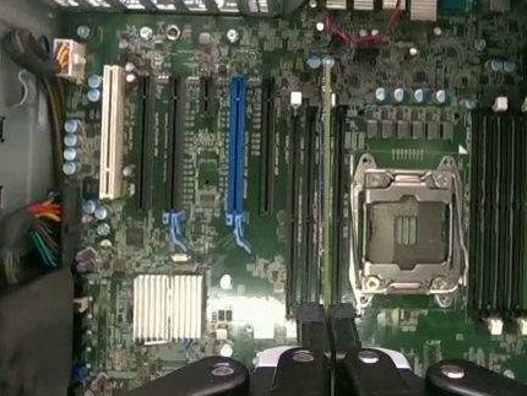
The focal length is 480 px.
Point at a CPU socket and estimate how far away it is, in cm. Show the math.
Position in the image: (407, 245)
Edge pixels: (405, 169), (410, 293)
Apparent size = sqrt((410 - 405)**2 + (293 - 169)**2) = 124 px
True size ~ 8.4 cm
Depth = focal length * true size / apparent size = 480 * 8.4 / 124 = 32.5 cm
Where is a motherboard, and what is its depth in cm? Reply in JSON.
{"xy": [269, 166], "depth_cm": 32.8}
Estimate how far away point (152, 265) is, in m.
0.324
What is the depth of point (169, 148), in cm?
32.4
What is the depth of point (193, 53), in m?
0.329
